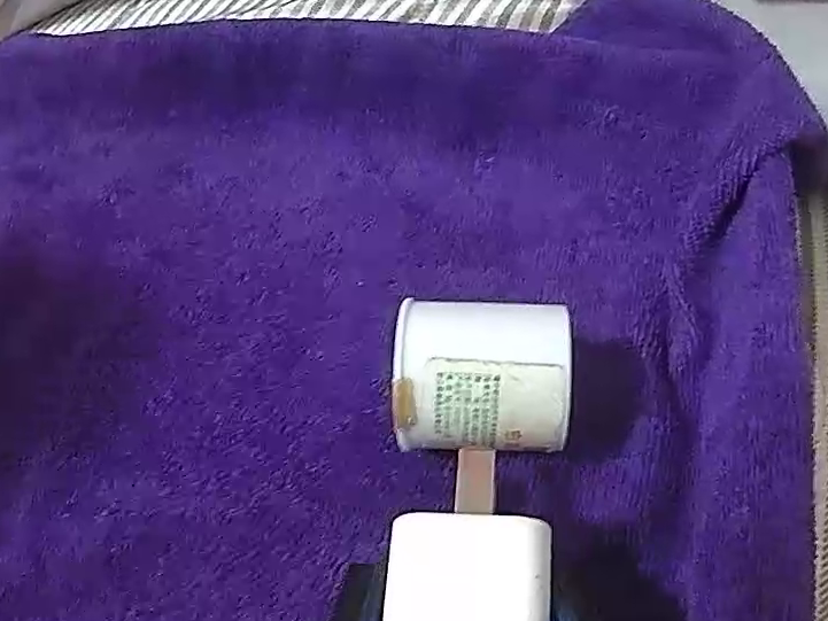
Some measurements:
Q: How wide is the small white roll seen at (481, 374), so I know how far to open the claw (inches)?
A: It measures about 1.2 in.
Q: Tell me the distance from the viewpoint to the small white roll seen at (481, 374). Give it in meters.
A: Roughly 0.123 m.
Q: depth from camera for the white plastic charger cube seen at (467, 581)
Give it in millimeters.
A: Depth: 105 mm.
